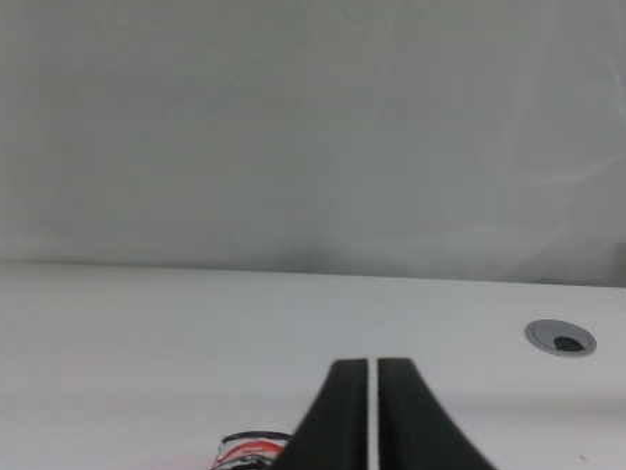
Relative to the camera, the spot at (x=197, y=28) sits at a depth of 532 millimeters.
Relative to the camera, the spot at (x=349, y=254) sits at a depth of 628 millimeters.
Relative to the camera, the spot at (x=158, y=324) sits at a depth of 513 millimeters.
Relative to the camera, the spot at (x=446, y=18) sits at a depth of 540 millimeters.
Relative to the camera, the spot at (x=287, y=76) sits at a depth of 551 millimeters.
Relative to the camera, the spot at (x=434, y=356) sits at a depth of 488 millimeters.
